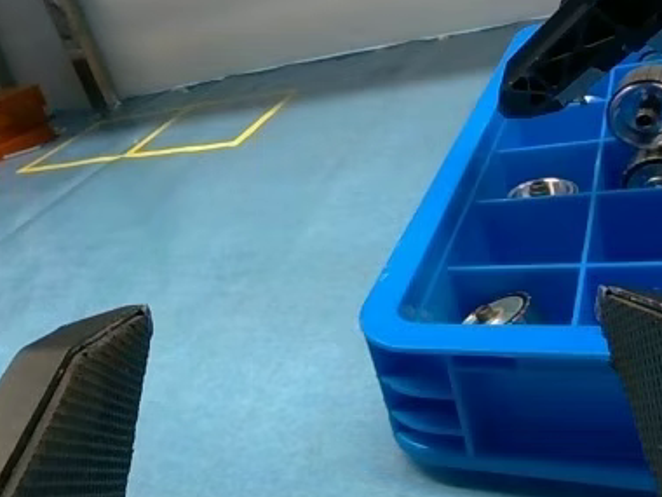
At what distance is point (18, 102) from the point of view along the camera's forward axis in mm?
855

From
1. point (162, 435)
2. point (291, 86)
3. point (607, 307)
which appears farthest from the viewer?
point (291, 86)

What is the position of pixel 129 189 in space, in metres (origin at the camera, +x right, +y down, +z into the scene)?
(-0.175, -0.052, 0.592)

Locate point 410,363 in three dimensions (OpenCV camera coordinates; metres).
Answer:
(0.024, 0.035, 0.210)

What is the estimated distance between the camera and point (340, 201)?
1.465ft

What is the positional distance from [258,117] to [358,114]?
121 millimetres

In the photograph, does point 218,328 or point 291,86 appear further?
point 291,86

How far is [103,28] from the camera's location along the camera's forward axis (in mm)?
898

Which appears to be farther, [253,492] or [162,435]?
[162,435]

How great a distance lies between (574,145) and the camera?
1.079 feet

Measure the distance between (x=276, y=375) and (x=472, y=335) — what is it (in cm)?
12.5

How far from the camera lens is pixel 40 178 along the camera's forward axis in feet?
2.31

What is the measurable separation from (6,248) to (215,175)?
0.589 ft

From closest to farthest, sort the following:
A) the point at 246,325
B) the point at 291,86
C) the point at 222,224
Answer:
the point at 246,325 < the point at 222,224 < the point at 291,86

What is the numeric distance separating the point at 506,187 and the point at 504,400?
0.17m

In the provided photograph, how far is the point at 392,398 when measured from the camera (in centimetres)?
22.4

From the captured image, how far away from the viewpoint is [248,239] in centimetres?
43.5

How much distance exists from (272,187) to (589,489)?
0.34m

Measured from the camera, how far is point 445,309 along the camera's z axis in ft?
0.84

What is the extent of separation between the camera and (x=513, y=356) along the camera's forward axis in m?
0.19

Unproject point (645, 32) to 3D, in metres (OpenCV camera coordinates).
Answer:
(0.110, -0.076, 0.240)

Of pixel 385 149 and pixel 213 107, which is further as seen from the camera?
pixel 213 107

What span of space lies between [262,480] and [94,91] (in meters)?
0.78
